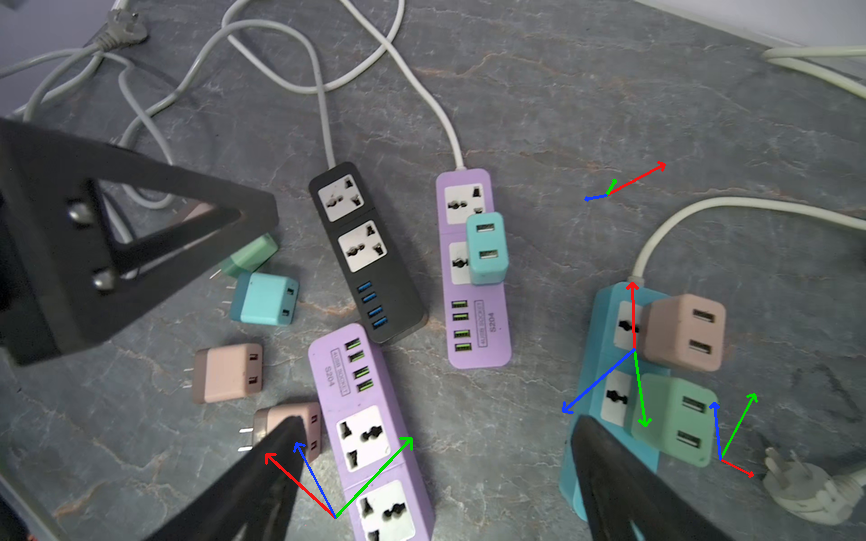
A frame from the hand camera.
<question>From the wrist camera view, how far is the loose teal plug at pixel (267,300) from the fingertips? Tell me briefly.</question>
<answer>roughly 0.22 metres</answer>
